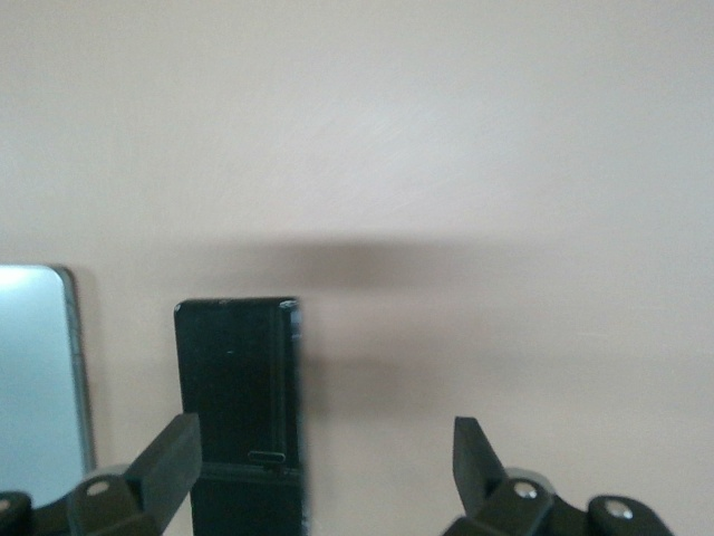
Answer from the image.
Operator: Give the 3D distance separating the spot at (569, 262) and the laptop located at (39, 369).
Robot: About 0.317 meters
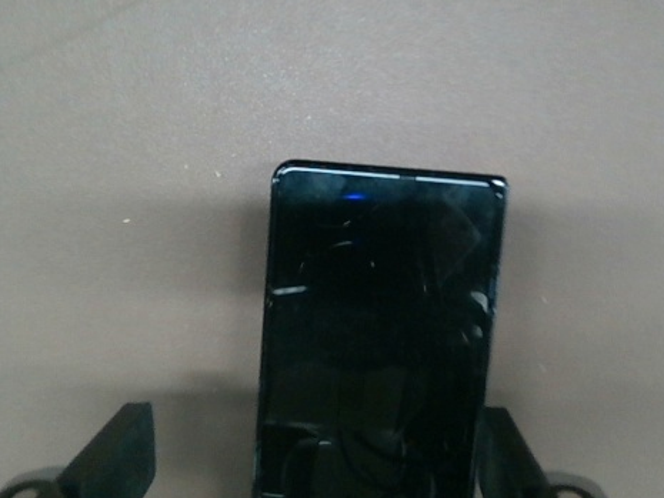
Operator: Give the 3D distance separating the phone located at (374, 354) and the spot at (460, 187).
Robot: About 0.054 meters
